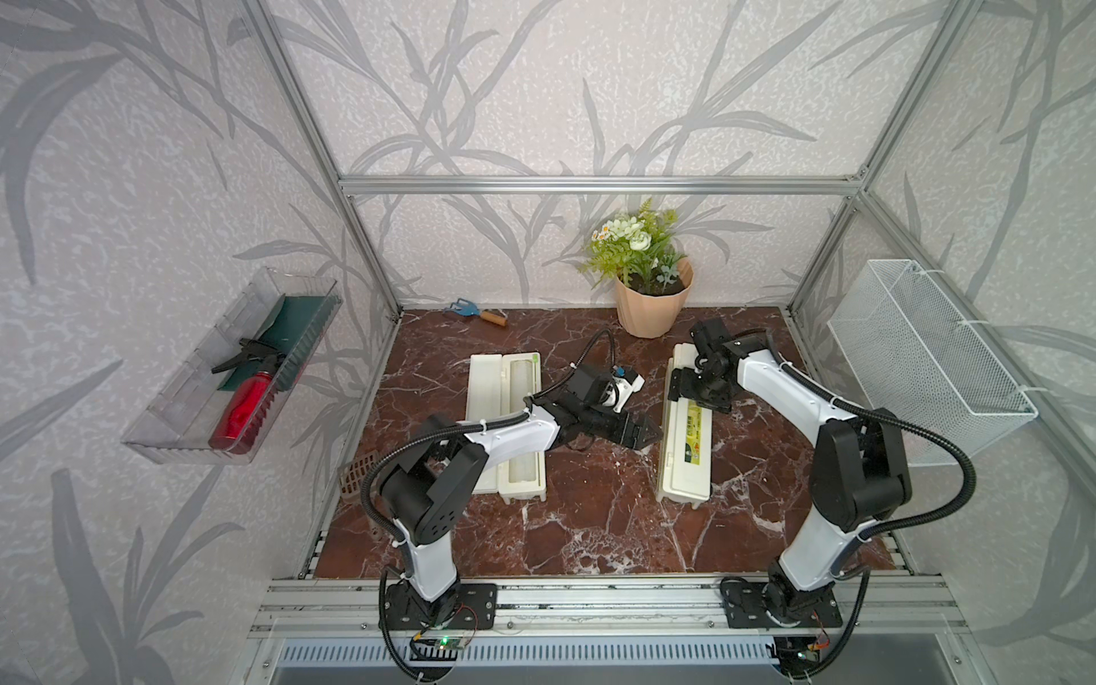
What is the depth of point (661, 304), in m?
1.04
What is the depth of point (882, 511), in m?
0.50
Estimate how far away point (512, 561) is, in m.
0.80
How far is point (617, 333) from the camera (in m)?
1.17
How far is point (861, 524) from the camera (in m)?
0.52
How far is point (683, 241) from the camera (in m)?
1.11
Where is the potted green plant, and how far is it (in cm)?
(636, 249), 94.1 cm
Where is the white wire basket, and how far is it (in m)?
(935, 384), 0.645 m
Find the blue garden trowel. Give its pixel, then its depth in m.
(460, 306), 1.244 m
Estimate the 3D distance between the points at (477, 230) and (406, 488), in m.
0.74
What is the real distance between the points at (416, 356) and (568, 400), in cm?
57.5
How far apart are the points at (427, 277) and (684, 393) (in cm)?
78.0
